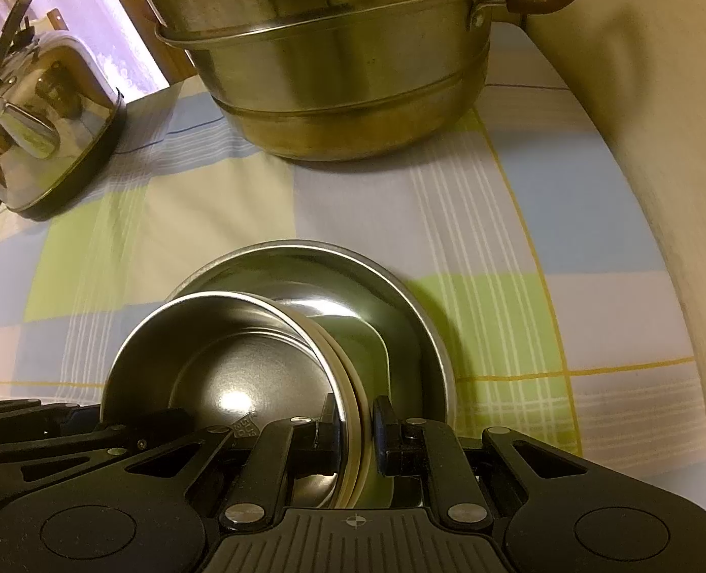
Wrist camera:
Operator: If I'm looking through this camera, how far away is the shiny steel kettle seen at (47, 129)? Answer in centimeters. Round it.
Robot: 29 cm
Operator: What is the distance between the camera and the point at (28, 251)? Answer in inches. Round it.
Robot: 14 in
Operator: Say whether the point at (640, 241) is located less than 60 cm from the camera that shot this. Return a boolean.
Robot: true
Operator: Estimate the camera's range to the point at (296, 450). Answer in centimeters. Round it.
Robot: 9 cm
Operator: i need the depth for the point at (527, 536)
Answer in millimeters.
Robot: 46 mm
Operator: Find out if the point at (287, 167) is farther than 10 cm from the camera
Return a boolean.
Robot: true
